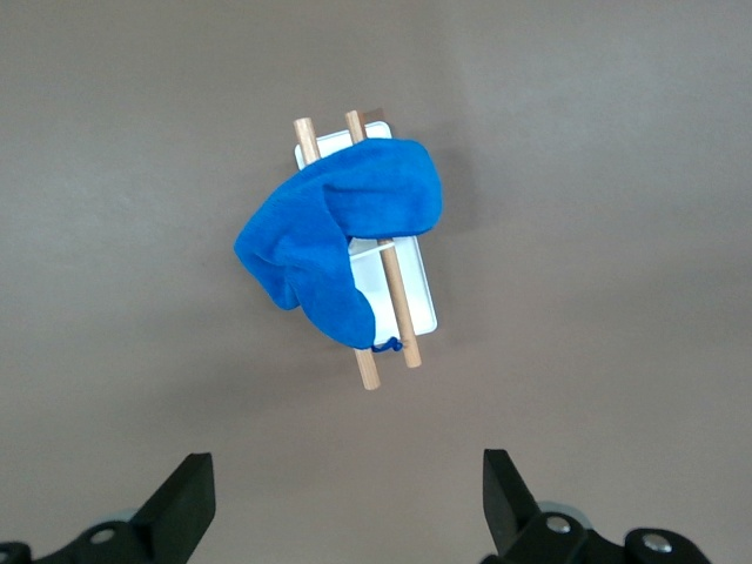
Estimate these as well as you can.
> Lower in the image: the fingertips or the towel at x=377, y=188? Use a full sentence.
In the image, the fingertips appear lower than the towel at x=377, y=188.
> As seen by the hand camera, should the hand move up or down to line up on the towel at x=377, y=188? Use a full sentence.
Seen from the hand camera, aiming at the towel calls for a shift up.
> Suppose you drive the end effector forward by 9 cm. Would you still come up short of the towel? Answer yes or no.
Yes.
